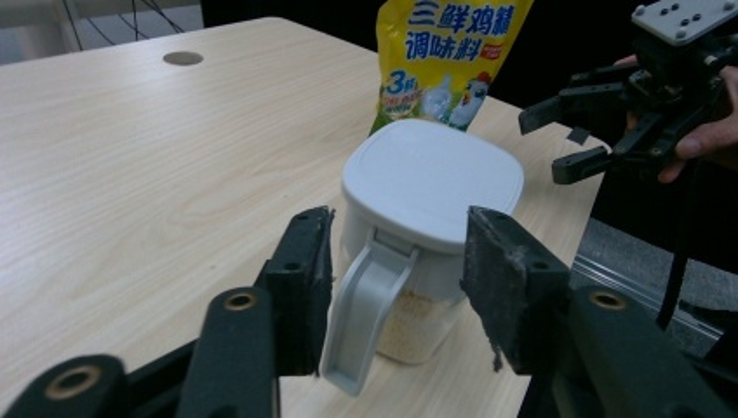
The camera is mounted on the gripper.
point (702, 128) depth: 287 mm
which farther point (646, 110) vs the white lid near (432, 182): point (646, 110)
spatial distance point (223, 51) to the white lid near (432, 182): 485 mm
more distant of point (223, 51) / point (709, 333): point (709, 333)
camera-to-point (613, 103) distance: 328 mm
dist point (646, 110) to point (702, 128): 39 mm
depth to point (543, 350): 75 mm
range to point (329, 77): 518 mm
